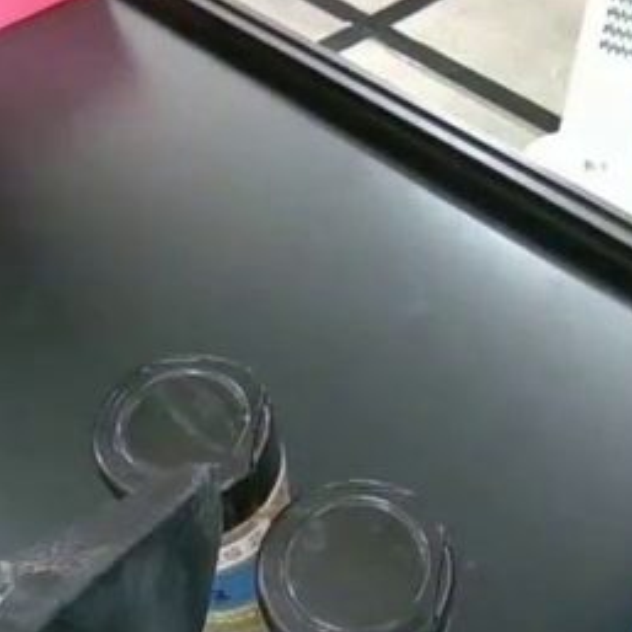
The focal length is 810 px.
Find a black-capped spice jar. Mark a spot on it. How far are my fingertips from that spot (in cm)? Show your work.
Where the fingertips would meet: pixel (501, 508), depth: about 10.9 cm
Black-capped spice jar: pixel (360, 559), depth: about 17.6 cm
Ahead = object depth - fingertip depth = 17.6 - 10.9 = 6.7 cm
Right of the fingertips: about -2.4 cm
Down from the fingertips: about 2.3 cm
Straight-line distance = sqrt(ahead^2 + right^2 + down^2) = sqrt(6.7^2 + (-2.4)^2 + 2.3^2) = 7.5 cm
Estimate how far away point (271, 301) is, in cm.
35.6
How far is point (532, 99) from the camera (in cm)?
185.9
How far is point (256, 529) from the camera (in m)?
0.207
